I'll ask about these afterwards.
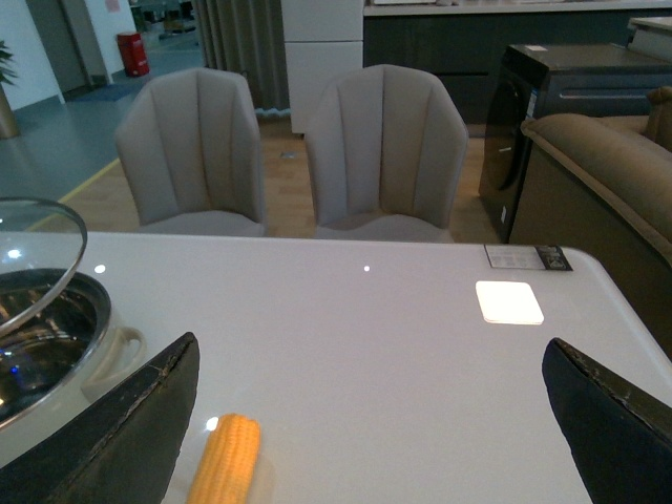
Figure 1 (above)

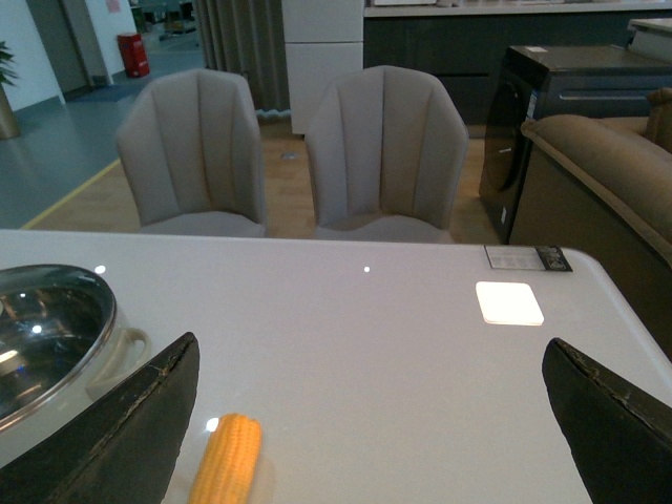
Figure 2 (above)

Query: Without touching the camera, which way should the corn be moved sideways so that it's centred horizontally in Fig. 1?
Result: right
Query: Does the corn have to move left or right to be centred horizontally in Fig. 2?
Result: right
